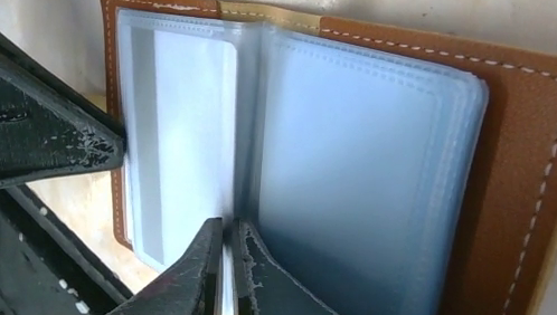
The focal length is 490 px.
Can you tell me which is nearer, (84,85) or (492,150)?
(492,150)

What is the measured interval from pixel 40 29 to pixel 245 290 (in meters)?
0.17

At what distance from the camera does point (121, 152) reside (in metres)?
0.17

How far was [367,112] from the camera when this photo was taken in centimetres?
11.3

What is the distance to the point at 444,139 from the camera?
103mm

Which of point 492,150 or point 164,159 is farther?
point 164,159

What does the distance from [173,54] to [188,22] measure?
11mm

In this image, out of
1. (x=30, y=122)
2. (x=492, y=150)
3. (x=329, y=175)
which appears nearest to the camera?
(x=492, y=150)

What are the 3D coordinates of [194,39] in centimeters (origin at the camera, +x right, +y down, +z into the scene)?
(-2.5, -3.4, 13.9)

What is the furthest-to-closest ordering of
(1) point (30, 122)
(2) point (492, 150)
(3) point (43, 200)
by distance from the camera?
(3) point (43, 200) → (1) point (30, 122) → (2) point (492, 150)

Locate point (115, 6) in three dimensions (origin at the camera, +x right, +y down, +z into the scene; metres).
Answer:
(-0.056, -0.052, 0.163)

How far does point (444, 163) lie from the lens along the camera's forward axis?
0.340 feet

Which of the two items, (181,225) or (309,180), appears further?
(181,225)

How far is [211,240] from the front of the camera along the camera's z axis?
119 mm

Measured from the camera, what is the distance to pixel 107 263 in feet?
0.72

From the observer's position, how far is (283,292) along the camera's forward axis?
0.09 meters

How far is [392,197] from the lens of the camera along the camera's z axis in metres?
0.11

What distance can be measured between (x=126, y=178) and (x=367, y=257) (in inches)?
3.94

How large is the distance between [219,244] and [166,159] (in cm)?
5.4

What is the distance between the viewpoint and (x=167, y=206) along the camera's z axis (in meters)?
0.17

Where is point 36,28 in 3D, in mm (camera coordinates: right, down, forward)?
(-109, -58, 208)

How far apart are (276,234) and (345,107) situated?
43mm

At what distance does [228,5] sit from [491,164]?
83 mm
